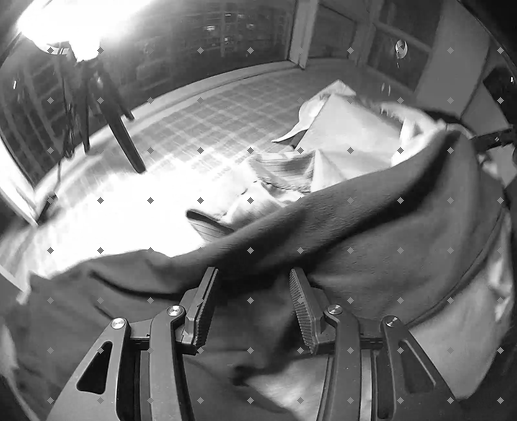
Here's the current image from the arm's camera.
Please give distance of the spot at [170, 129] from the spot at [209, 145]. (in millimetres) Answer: The distance from the spot at [170, 129] to the spot at [209, 145] is 102 mm.
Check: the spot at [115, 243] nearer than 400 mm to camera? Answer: yes
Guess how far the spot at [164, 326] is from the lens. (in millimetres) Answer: The scene depth at the spot at [164, 326] is 61 mm.
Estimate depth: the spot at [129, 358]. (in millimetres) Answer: From where the picture was taken, the spot at [129, 358] is about 47 mm away.
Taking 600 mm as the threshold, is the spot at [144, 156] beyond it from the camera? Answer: no
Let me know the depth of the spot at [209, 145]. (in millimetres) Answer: In this image, the depth of the spot at [209, 145] is roughly 315 mm.
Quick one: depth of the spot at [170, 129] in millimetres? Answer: Looking through the camera, the spot at [170, 129] is about 336 mm away.
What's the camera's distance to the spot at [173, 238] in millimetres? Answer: Along the camera's viewing axis, the spot at [173, 238] is 224 mm out.
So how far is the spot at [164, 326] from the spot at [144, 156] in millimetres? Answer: A straight line from the spot at [164, 326] to the spot at [144, 156] would be 318 mm long.
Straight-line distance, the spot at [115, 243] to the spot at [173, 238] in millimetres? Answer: The direct distance between the spot at [115, 243] and the spot at [173, 238] works out to 87 mm.
